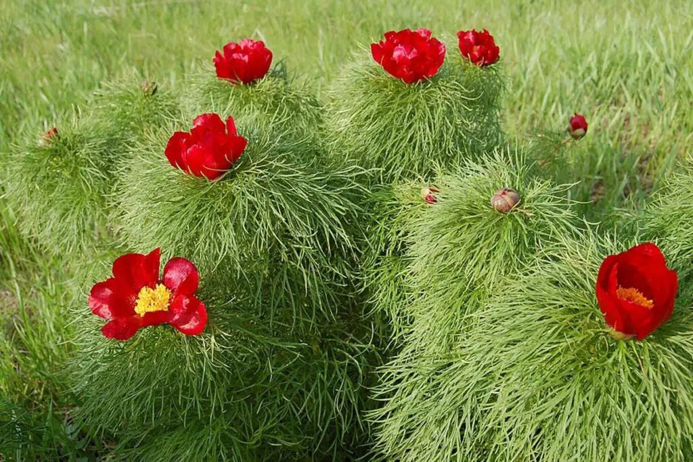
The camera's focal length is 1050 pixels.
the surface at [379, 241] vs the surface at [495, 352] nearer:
The surface at [495, 352].
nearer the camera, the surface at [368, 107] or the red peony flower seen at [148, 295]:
The red peony flower seen at [148, 295].
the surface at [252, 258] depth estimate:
0.809 meters.
